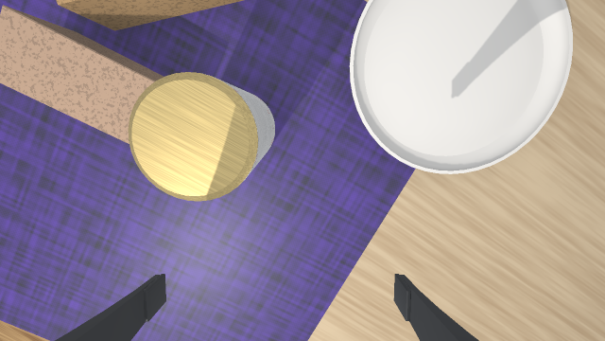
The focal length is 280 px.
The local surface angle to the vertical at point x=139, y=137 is 90 degrees.
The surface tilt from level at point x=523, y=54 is 0 degrees.
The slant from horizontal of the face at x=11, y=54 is 0 degrees.
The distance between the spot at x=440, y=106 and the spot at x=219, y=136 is 20.7 centimetres.
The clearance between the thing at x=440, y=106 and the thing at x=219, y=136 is 7.2 centimetres.
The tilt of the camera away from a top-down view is 11 degrees.
